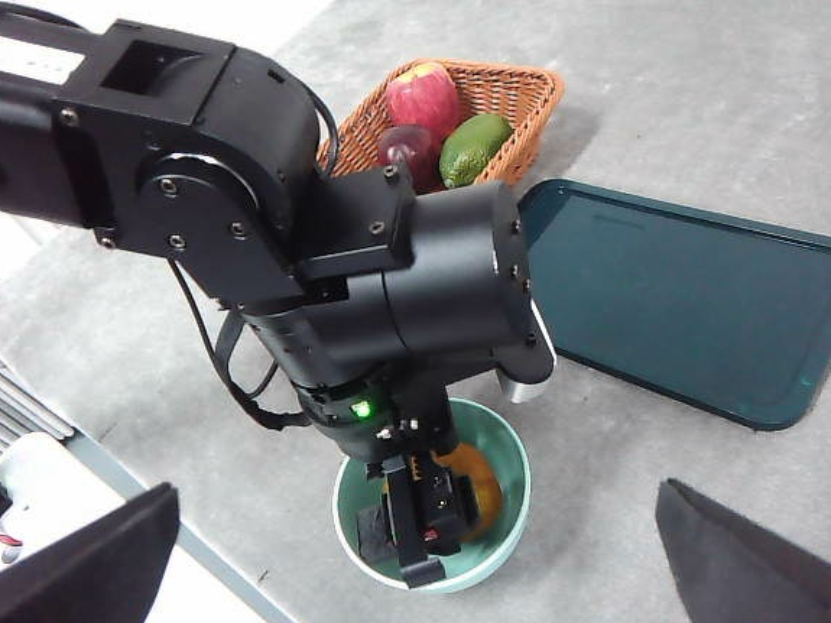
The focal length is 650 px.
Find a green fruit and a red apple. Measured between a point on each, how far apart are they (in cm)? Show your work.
Green fruit: pixel (479, 138), depth ≈ 55.9 cm
Red apple: pixel (421, 97), depth ≈ 60.0 cm
Difference across the image ≈ 7.0 cm
Depth difference = 60.0 - 55.9 = 4.1 cm
Straight-line distance = sqrt(difference across the image^2 + depth difference^2) = sqrt(7.0^2 + 4.1^2) = 8.1 cm
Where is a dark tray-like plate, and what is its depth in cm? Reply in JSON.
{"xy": [718, 311], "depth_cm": 45.2}
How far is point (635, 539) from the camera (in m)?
0.382
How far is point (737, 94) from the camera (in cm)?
58.4
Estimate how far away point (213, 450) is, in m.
0.516
